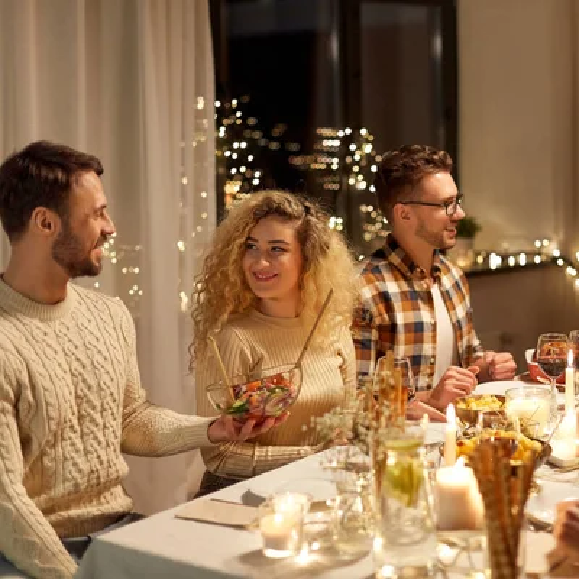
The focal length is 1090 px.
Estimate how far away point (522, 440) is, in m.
2.160
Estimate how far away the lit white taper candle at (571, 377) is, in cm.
250.8
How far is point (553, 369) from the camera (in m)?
2.729
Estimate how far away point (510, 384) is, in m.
3.025
